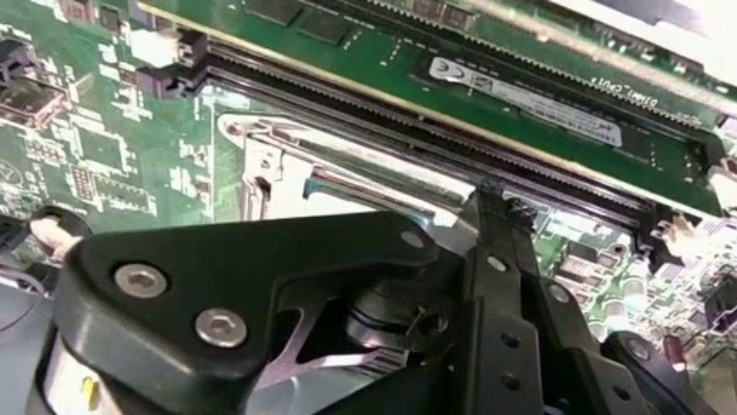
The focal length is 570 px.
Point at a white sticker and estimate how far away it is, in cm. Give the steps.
Position in the image: (583, 123)
Edge pixels: (431, 65), (621, 137)
Size in the image = sqrt((621 - 431)^2 + (137 - 65)^2) = 203 px
Physical size ≈ 4.7 cm
Depth = focal length * physical size / size in the image = 570 * 4.7 / 203 = 13.2 cm
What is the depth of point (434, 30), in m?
0.14
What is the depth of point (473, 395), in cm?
7.5
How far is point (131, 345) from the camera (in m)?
0.07
